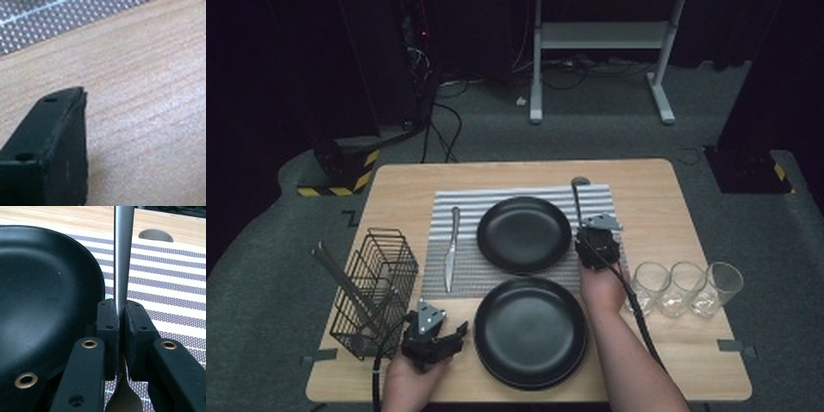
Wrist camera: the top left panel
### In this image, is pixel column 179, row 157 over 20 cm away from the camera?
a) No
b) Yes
a)

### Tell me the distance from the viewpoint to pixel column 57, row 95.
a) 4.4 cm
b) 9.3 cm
b)

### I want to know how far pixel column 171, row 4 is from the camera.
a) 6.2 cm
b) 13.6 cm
b)

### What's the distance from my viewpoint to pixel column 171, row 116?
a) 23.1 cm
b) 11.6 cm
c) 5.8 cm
b)

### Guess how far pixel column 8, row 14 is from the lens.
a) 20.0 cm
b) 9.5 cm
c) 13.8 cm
c)

